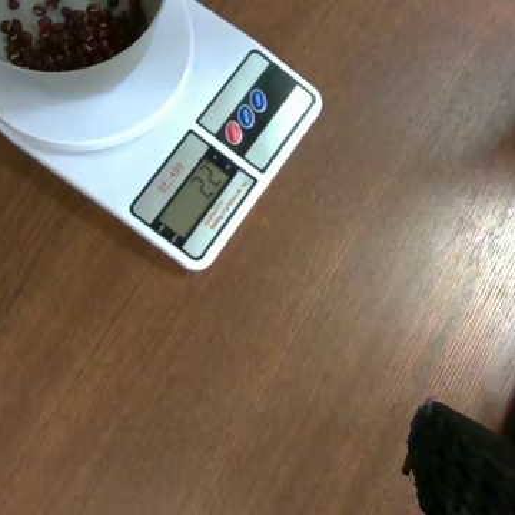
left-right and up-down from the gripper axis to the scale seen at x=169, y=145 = Left by 0.020 m and up by 0.006 m.
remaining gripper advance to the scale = 0.230 m.
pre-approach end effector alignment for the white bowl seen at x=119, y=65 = Left by 0.044 m and up by 0.056 m.
